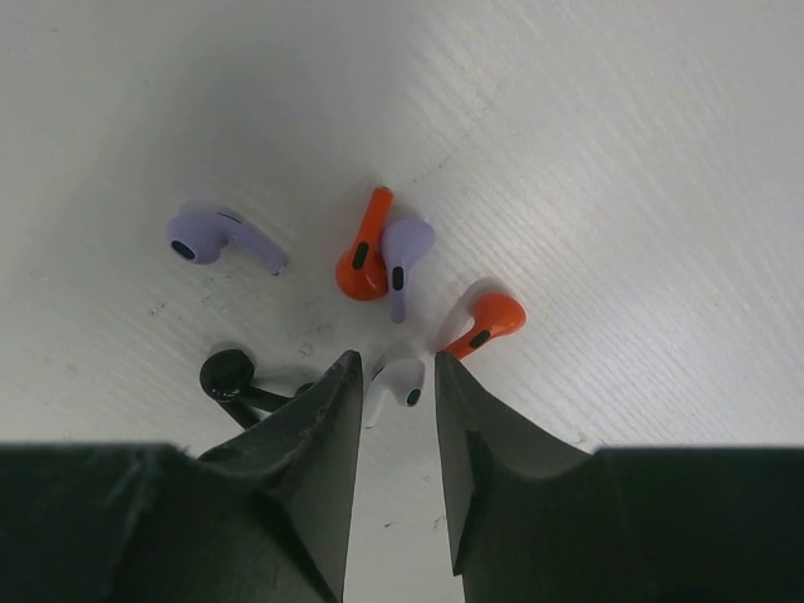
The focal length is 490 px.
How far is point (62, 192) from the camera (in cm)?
13.4
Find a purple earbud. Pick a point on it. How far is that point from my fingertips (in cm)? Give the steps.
Where the fingertips would meet: at (399, 363), depth: about 14.9 cm
Purple earbud: at (199, 233), depth: about 12.9 cm
Forward = object depth - fingertip depth = 12.9 - 14.9 = -2.0 cm
Right of the fingertips: about -5.3 cm
Down from the fingertips: about -3.7 cm
Straight-line distance = sqrt(forward^2 + right^2 + down^2) = sqrt((-2.0)^2 + (-5.3)^2 + (-3.7)^2) = 6.8 cm
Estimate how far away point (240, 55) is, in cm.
12.3
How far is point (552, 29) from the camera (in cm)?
12.6
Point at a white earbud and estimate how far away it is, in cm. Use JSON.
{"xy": [400, 377], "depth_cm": 16.6}
